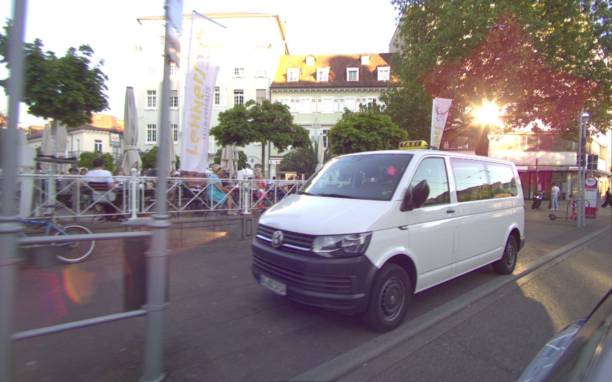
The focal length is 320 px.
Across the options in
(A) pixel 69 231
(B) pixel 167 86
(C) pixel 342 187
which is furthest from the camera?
(A) pixel 69 231

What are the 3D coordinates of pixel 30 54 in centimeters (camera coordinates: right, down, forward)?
(-161, -76, 188)

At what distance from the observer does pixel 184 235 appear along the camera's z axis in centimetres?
668

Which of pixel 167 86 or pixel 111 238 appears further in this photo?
pixel 111 238

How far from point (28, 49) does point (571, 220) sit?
1766 centimetres

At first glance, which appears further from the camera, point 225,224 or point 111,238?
point 225,224

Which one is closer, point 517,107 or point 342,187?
point 342,187

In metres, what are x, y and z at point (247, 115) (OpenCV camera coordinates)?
(-1.49, -1.89, 8.59)

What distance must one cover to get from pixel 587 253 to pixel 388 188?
6.71 metres

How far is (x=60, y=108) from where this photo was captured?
6089 millimetres

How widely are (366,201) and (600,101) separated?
67.1 feet

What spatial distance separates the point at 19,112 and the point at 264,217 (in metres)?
2.44

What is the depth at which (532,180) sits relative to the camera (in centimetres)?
3497

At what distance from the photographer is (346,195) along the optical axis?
3.52m

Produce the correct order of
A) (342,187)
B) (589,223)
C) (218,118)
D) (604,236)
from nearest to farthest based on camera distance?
1. (342,187)
2. (218,118)
3. (604,236)
4. (589,223)

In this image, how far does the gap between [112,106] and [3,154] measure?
1736 inches

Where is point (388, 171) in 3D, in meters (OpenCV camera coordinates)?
(1.34, -0.25, 4.91)

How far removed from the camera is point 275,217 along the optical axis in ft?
12.0

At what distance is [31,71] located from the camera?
75.1 inches

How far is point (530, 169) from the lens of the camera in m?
35.3

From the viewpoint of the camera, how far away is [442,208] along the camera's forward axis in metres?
3.79

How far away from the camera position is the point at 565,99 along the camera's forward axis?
57.8 ft

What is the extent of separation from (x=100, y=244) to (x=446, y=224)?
18.7 ft
